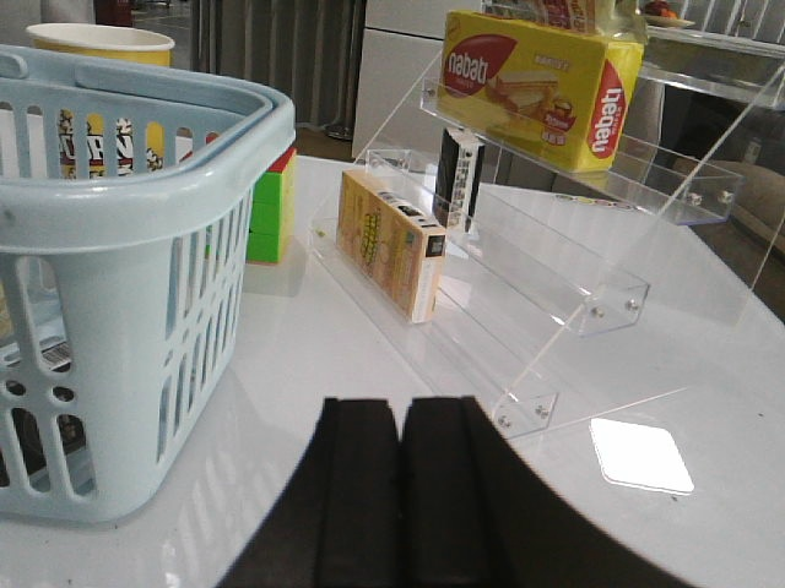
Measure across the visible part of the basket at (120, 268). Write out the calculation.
Physical span ~ 25.4 cm
Edges: (147, 66), (147, 500)
Apparent span = 500 - 66 = 434 px
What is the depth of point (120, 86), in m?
0.379
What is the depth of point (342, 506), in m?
0.083
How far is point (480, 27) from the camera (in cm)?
51.5
